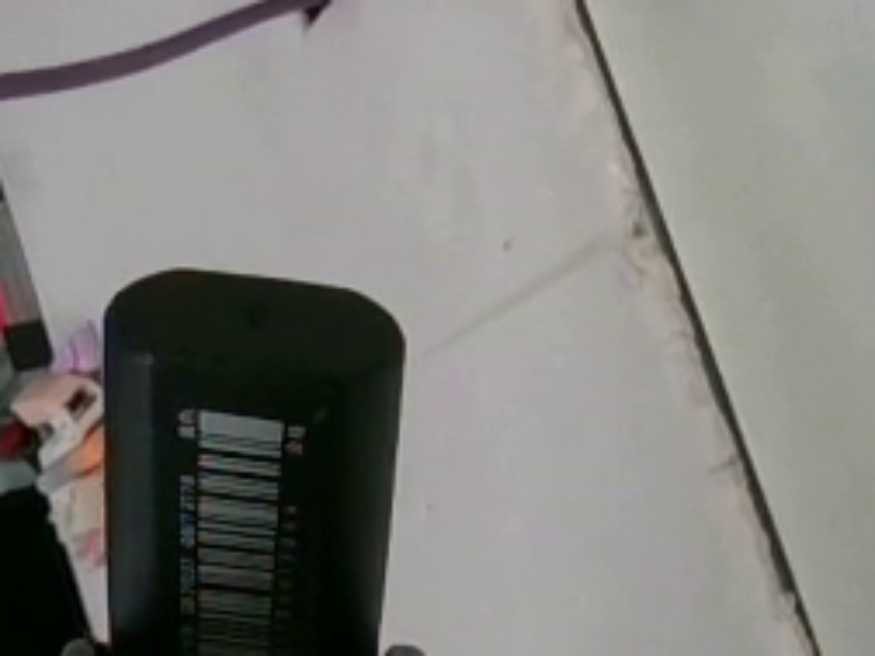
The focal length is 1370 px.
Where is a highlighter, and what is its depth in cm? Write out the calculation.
Location: (248, 567)
Edges: (112, 636), (376, 636)
Apparent span = 376 - 112 = 264 px
Physical span ≈ 2.4 cm
Depth = focal length * physical span / apparent span = 1370 * 2.4 / 264 = 12.5 cm
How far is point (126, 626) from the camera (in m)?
0.126
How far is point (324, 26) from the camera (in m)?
0.470
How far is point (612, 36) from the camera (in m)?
0.357
